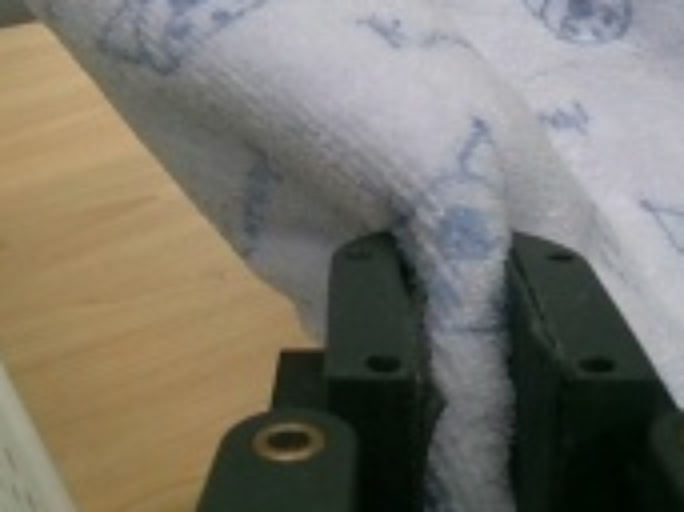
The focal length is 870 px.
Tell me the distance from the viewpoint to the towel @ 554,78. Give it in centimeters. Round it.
It's about 18 cm away.

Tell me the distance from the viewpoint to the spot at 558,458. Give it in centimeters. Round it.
It's about 8 cm away.

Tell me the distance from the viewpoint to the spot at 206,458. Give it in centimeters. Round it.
It's about 31 cm away.

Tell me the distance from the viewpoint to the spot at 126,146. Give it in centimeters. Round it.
It's about 44 cm away.

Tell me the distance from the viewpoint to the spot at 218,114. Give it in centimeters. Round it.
It's about 12 cm away.

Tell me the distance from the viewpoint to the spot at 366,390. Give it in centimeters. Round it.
It's about 8 cm away.

